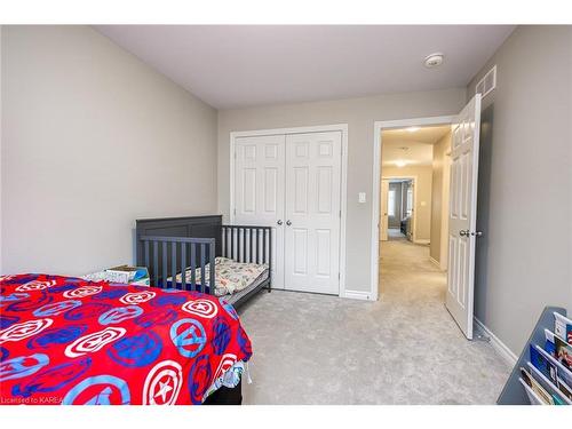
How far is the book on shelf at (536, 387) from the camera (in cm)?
112.6
